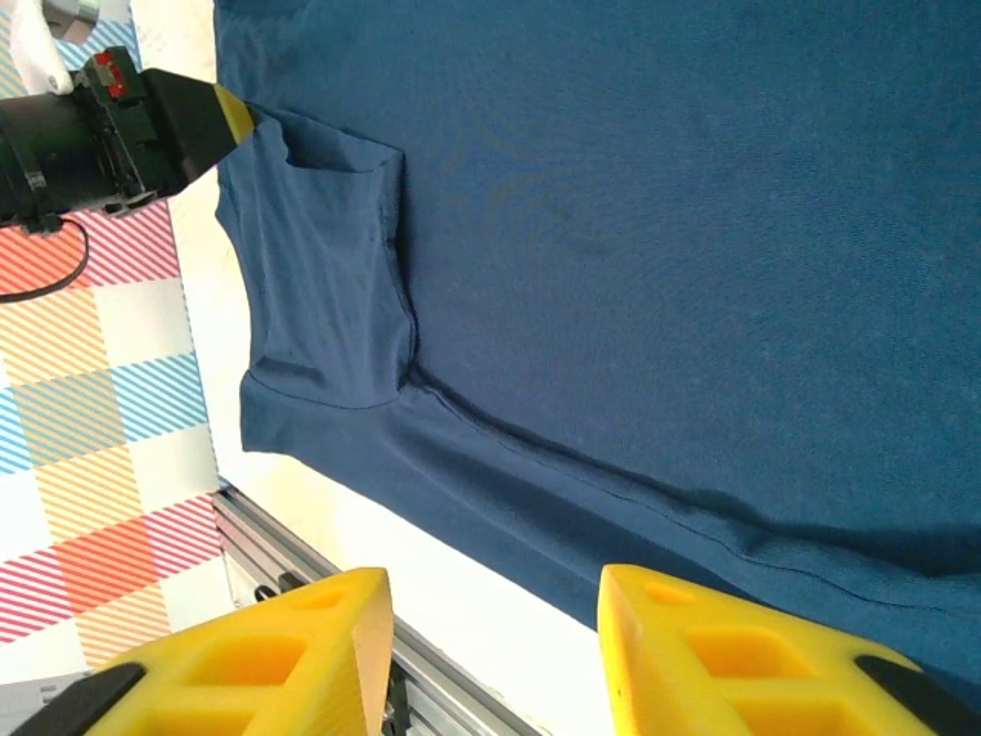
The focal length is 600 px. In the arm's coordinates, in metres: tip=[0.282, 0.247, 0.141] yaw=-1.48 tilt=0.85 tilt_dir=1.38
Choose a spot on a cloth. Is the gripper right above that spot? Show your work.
Cloth: at (615, 276)
Going straight down, the gripper lands at: (815, 409)
Gap right in the picture ≈ -0.073 m
Gap up in the picture ≈ 0.034 m
Picture right, in the arm's axes = (cos(yaw), sin(yaw)) = (cos(-1.48), sin(-1.48)) = (0.091, -0.996)
Picture up, in the arm's axes = (-sin(yaw), cos(yaw)) = (0.996, 0.091)
Move = gap right × picture right + gap up × picture up = -0.073 × (0.091, -0.996) + 0.034 × (0.996, 0.091) = (0.027, 0.076) m
New position = tip + move = (0.282, 0.247) + (0.027, 0.076) = (0.309, 0.323) m
Distance to move = √(0.027² + 0.076²) = 0.081 m
Lined up (within 0.02 m)? 0.081 ≥ 0.02, so no
